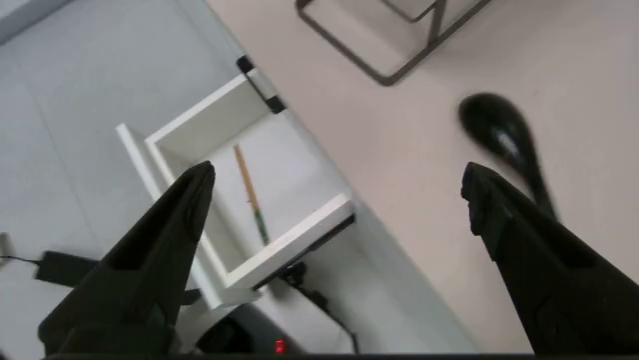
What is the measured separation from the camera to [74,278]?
1073mm

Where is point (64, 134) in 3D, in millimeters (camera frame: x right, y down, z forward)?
(-968, -178, 1241)

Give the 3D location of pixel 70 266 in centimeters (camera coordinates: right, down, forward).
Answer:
(-81.9, 28.6, 107.7)

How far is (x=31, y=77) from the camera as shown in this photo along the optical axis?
1.328 meters

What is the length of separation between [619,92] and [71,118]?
1.560 m

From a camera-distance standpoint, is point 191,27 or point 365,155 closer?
point 365,155

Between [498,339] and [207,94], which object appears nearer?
[498,339]

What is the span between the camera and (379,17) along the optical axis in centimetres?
28.5

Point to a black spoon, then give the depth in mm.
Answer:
(504,135), 225 mm

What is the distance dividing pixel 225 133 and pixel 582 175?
0.635 m

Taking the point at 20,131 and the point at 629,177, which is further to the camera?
the point at 20,131

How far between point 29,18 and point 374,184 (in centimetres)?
178.4

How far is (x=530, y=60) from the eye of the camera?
264 millimetres

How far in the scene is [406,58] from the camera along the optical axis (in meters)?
0.270

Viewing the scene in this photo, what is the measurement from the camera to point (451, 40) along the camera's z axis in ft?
0.907

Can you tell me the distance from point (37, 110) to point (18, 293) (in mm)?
695

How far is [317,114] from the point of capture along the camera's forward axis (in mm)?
271

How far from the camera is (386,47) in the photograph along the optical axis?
0.275 meters
